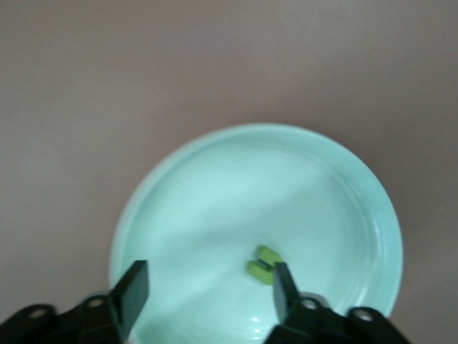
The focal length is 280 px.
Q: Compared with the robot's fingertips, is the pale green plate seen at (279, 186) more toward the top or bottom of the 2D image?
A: top
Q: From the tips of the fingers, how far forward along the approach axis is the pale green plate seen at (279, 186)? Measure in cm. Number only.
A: 4.3
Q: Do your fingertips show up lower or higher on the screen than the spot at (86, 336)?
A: higher
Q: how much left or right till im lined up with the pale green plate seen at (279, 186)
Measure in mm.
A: right 47
